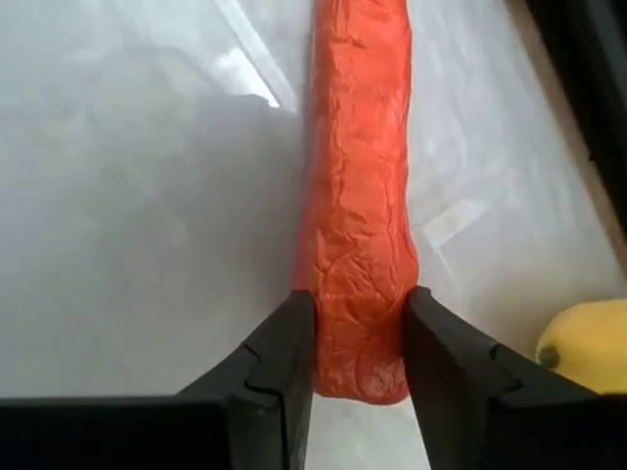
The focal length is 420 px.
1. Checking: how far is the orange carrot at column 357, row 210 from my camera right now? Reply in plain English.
It's roughly 9.9 centimetres from the lens.
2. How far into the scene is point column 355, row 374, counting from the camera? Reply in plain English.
9.6 centimetres, roughly.
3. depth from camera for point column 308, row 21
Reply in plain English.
Approximately 11.4 centimetres.
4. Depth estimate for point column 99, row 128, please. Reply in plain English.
Maybe 11.1 centimetres.
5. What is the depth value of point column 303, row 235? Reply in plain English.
I'd say 10.4 centimetres.
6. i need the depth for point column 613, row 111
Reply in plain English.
Maybe 12.6 centimetres.
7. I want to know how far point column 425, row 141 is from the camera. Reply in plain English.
It's 12.4 centimetres away.
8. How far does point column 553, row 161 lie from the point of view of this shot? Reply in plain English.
About 13.2 centimetres from the camera.
